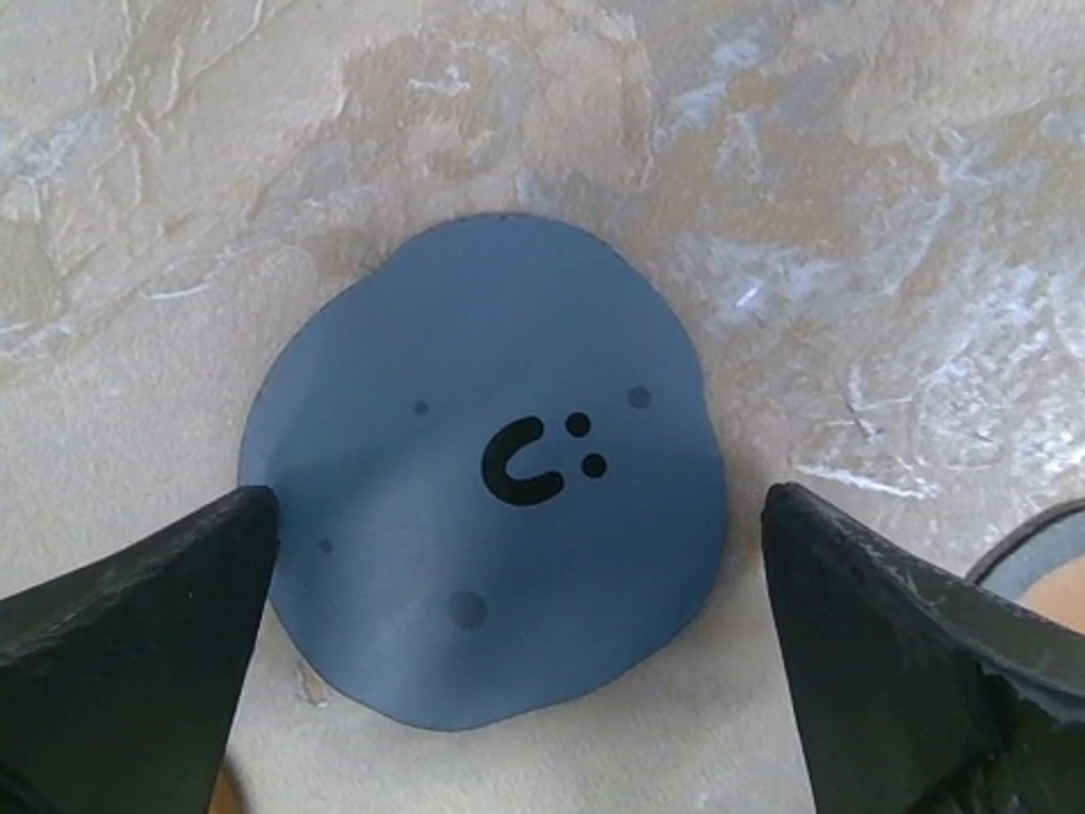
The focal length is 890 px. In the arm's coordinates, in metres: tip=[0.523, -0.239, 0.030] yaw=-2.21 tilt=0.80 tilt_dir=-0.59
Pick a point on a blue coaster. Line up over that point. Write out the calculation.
Blue coaster: at (482, 441)
Spot straight below the gripper: (520, 500)
Error right in the picture ~ -0.006 m
Error up in the picture ~ 0.010 m
Picture right, in the arm's axes = (cos(yaw), sin(yaw)) = (cos(-2.21), sin(-2.21)) = (-0.597, -0.803)
Picture up, in the arm's axes = (-sin(yaw), cos(yaw)) = (0.803, -0.597)
Move = error right * picture right + error up * picture up = -0.006 * (-0.597, -0.803) + 0.010 * (0.803, -0.597) = (0.012, -0.001) m
Goal = tip + move = (0.523, -0.239) + (0.012, -0.001) = (0.535, -0.240) m
Distance to move = sqrt(0.012**2 + (-0.001)**2) = 0.012 m
Lined up before the move (within 0.02 m)? 0.012 < 0.02, so yes
